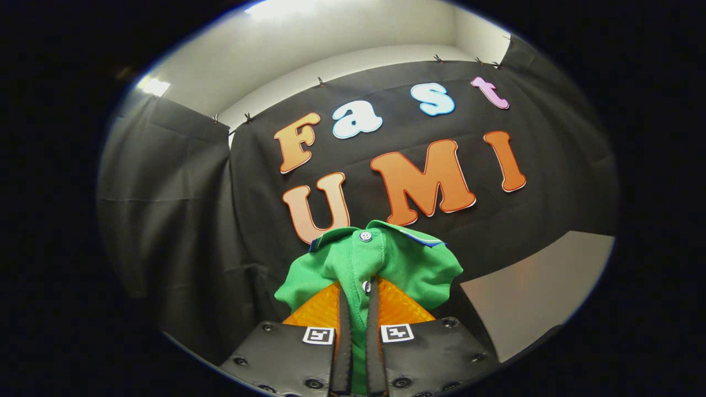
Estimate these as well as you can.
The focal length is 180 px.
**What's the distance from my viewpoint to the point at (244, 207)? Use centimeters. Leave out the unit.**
82.2

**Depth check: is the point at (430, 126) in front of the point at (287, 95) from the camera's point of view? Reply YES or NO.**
YES

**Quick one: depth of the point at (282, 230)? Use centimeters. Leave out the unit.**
79.5

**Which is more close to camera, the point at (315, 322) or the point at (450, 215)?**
point at (315, 322)

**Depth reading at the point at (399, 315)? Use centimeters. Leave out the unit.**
8.1

